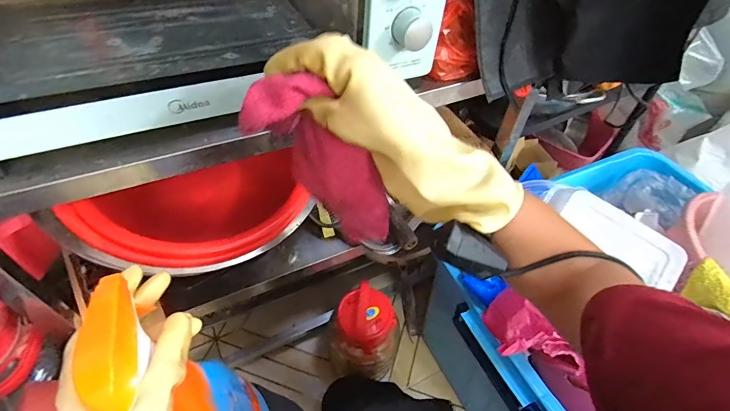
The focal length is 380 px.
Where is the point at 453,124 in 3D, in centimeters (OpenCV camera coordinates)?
(17.5, -16.1, 75.9)

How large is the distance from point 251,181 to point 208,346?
0.52 metres

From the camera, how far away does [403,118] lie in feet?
1.04

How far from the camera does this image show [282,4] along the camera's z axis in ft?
2.02

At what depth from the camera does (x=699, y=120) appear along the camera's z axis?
1.22 m

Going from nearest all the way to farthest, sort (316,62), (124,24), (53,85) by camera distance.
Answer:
1. (316,62)
2. (53,85)
3. (124,24)

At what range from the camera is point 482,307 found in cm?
59.5

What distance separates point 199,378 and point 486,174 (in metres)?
0.30

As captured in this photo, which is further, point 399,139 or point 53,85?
point 53,85

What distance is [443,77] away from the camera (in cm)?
54.3

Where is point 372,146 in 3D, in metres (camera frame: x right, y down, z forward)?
(0.007, -0.050, 0.319)

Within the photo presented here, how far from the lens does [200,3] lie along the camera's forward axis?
577 mm

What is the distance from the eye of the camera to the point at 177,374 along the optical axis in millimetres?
265

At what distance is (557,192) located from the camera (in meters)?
0.63

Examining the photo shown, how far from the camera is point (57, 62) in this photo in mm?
455

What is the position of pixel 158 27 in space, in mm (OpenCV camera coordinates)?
(-287, -248, 532)

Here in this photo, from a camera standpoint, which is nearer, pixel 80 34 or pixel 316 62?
pixel 316 62

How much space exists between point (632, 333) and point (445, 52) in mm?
395

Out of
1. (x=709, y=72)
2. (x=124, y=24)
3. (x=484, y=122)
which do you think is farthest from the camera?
(x=709, y=72)

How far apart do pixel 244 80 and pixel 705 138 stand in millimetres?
1285

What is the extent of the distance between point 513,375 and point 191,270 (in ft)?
1.54

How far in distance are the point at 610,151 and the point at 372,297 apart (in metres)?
1.02

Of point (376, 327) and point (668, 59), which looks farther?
point (376, 327)
